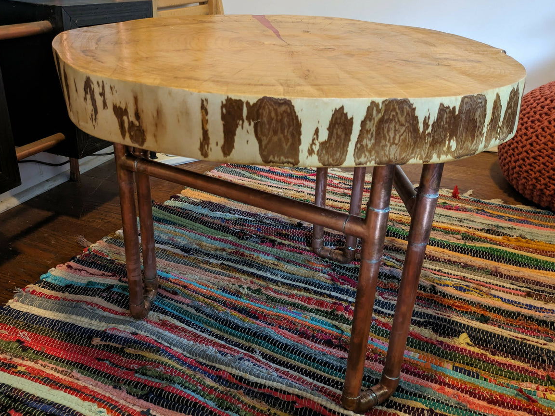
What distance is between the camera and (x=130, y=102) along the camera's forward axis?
1.70 feet

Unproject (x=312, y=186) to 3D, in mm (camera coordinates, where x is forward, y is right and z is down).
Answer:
(1536, 111, -67)

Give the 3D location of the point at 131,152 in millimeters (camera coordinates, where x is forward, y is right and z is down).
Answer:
(804, -241, -92)

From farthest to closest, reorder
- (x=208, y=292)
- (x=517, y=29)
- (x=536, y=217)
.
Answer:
(x=517, y=29) > (x=536, y=217) > (x=208, y=292)

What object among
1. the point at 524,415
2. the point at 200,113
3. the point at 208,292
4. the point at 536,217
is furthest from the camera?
the point at 536,217

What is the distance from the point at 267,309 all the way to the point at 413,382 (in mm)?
309

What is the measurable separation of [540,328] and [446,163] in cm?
100

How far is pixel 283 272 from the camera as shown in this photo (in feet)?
3.61

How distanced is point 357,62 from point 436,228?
81 cm

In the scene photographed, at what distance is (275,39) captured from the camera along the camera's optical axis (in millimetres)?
773

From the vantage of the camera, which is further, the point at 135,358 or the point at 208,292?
the point at 208,292

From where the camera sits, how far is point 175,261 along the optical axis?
1.12 meters

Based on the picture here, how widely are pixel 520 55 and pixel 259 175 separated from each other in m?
1.12

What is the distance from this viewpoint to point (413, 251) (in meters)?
0.68

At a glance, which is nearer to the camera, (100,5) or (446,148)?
(446,148)

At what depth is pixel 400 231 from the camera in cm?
130

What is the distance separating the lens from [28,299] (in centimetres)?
96

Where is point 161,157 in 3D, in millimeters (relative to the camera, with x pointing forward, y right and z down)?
(1765, -419, -182)

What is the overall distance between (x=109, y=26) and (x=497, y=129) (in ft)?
2.13

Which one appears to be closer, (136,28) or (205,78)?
(205,78)

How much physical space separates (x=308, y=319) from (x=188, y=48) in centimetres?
55

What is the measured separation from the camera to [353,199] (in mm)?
1046

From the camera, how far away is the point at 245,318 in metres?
0.94
